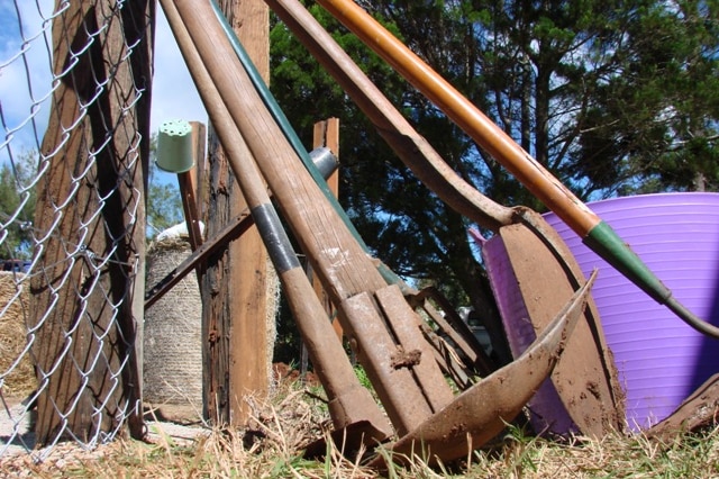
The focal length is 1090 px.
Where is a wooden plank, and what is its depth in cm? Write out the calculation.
Position in the image: (333, 181)
Edge pixels: (328, 120), (339, 339)
Size in pixels = sqrt((339 - 328)^2 + (339 - 120)^2) = 219 px
Physical size ≈ 90.5 cm
Distance = focal length * physical size / size in pixels = 1090 * 90.5 / 219 = 450.4 cm
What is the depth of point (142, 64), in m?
3.232
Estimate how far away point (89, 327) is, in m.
3.056
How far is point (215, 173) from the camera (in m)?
3.674
